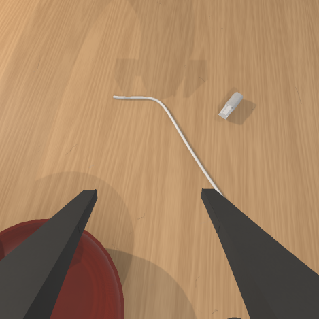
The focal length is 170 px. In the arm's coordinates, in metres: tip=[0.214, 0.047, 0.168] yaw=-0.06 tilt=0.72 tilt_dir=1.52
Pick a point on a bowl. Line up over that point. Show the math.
Bowl: pixel (80, 285)
Spot straight below the gripper: (150, 198)
Gap right in the image: about -0.070 m
Gap up in the image: about -0.084 m
Image right, in the arm's axes = (cos(yaw), sin(yaw)) = (cos(-0.06), sin(-0.06)) = (0.998, -0.060)
Image up, in the arm's axes = (-sin(yaw), cos(yaw)) = (0.060, 0.998)
Move = gap right * image right + gap up * image up = -0.070 * (0.998, -0.060) + (-0.084) * (0.060, 0.998) = (-0.075, -0.080) m
New position = tip + move = (0.214, 0.047) + (-0.075, -0.080) = (0.139, -0.033) m
Distance to move = sqrt((-0.075)^2 + (-0.080)^2) = 0.110 m
Lined up before the move (within 0.02 m)? 0.110 >= 0.02, so no
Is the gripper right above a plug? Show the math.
Plug: pixel (230, 104)
Spot straight below the gripper: (150, 198)
Gap right in the image: about 0.107 m
Gap up in the image: about 0.118 m
Image right, in the arm's axes = (cos(yaw), sin(yaw)) = (cos(-0.06), sin(-0.06)) = (0.998, -0.060)
Image up, in the arm's axes = (-sin(yaw), cos(yaw)) = (0.060, 0.998)
Move = gap right * image right + gap up * image up = 0.107 * (0.998, -0.060) + 0.118 * (0.060, 0.998) = (0.114, 0.111) m
New position = tip + move = (0.214, 0.047) + (0.114, 0.111) = (0.328, 0.158) m
Distance to move = sqrt(0.114^2 + 0.111^2) = 0.159 m
Lined up (within 0.02 m)? 0.159 >= 0.02, so no
